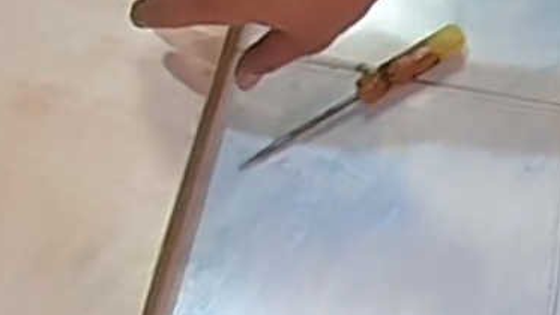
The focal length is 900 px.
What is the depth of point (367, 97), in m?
0.609
